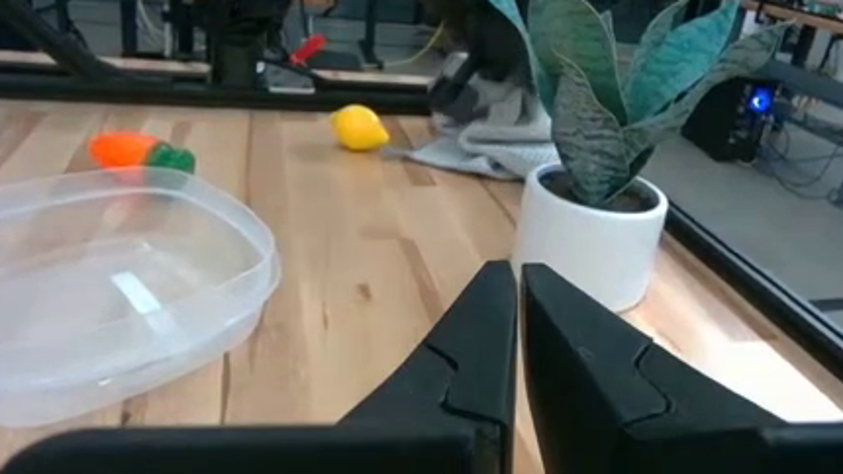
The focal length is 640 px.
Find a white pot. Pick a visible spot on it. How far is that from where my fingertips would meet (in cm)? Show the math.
Where the fingertips would meet: pixel (533, 287), depth ≈ 10.9 cm
White pot: pixel (595, 243), depth ≈ 41.4 cm
Forward = object depth - fingertip depth = 41.4 - 10.9 = 30.5 cm
Right of the fingertips ≈ 7.0 cm
Down from the fingertips ≈ 2.3 cm
Straight-line distance = √(forward² + right² + down²) = √(30.5² + 7.0² + 2.3²) = 31.4 cm
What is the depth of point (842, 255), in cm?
243.3
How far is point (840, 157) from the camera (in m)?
3.585
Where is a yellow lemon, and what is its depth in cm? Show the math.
Position in the image: (359, 126)
Edge pixels: (347, 105), (369, 149)
Span in pixels = √((369 - 347)² + (149 - 105)²) = 49 px
Real span ≈ 4.9 cm
Distance = focal length · real span / span in pixels = 640 · 4.9 / 49 = 64.0 cm
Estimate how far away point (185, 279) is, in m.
0.391
